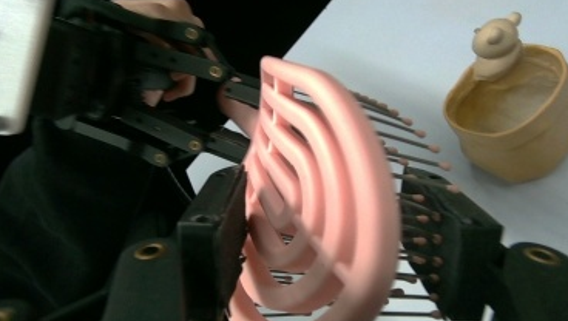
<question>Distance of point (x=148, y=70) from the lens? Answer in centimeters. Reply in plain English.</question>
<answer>Close to 19.1 centimetres.</answer>
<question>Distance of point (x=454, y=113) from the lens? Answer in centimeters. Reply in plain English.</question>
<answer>Close to 24.8 centimetres.</answer>
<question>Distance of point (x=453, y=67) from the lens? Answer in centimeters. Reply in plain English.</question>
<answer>Close to 34.8 centimetres.</answer>
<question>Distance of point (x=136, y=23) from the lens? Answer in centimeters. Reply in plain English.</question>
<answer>Close to 17.6 centimetres.</answer>
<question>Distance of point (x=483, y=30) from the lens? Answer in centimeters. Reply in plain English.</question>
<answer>Close to 22.2 centimetres.</answer>
